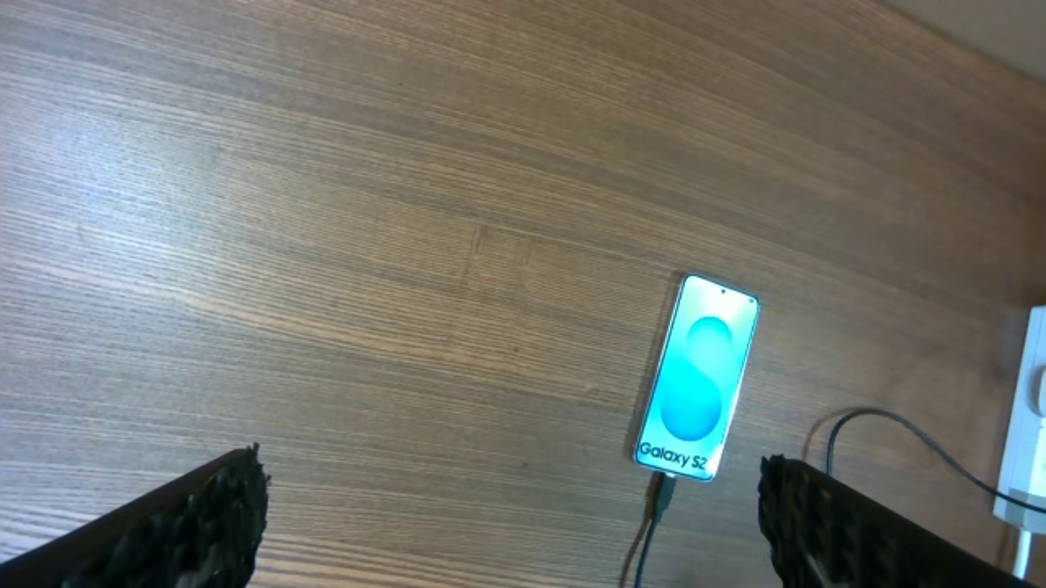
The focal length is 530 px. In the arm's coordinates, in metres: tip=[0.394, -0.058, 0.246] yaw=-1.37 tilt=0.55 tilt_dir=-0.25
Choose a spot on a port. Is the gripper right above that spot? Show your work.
Port: pixel (669, 476)
Where the gripper would land: (418, 360)
Error right in the image ≈ 0.184 m
Error up in the image ≈ -0.088 m
Image right, in the arm's axes = (cos(yaw), sin(yaw)) = (cos(-1.37), sin(-1.37)) = (0.199, -0.980)
Image up, in the arm's axes = (-sin(yaw), cos(yaw)) = (0.980, 0.199)
Move = error right × image right + error up × image up = 0.184 × (0.199, -0.980) + (-0.088) × (0.980, 0.199) = (-0.050, -0.198) m
Goal = tip + move = (0.394, -0.058) + (-0.050, -0.198) = (0.344, -0.256) m
Length of the move = √((-0.050)² + (-0.198)²) = 0.204 m
Lined up (within 0.02 m)? 0.204 ≥ 0.02, so no
